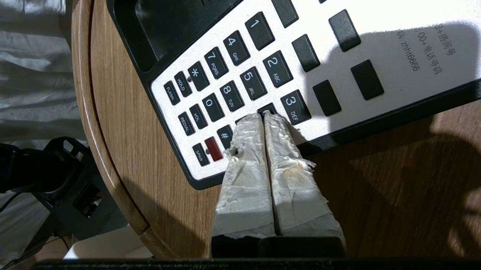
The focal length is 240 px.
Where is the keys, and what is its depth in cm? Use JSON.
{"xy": [247, 80], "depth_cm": 13.2}
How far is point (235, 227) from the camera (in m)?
0.073
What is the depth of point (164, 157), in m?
0.210
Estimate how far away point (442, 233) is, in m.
0.126
